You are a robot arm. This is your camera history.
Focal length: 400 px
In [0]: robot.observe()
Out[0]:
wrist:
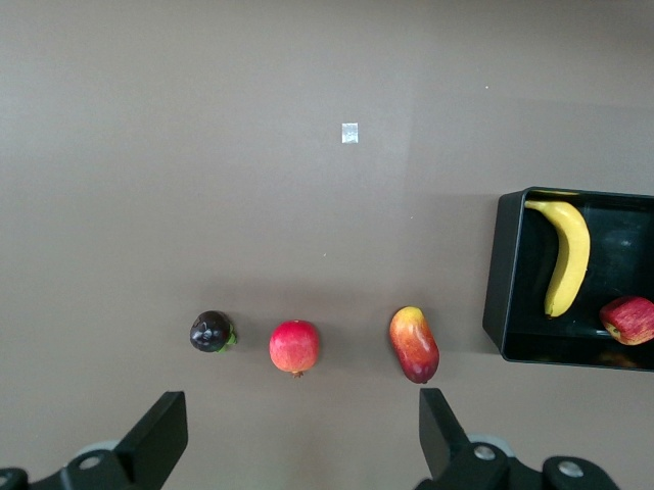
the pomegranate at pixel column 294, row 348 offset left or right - left: 0.042 m
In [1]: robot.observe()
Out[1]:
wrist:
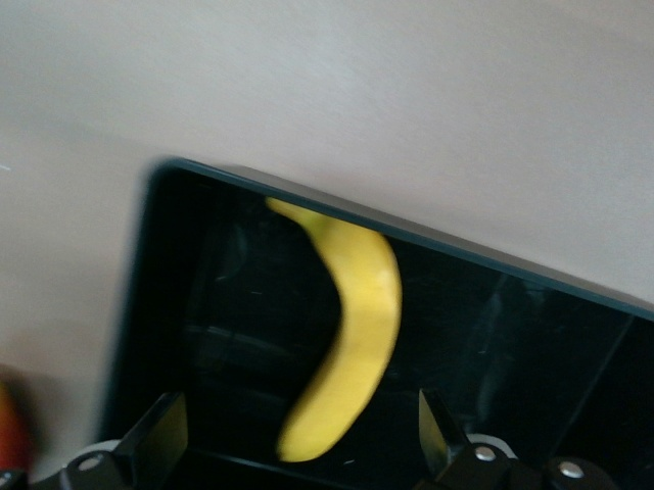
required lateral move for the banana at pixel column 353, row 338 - right
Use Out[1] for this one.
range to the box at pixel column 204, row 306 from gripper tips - 0.135 m
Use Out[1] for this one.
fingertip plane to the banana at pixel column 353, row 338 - 0.082 m
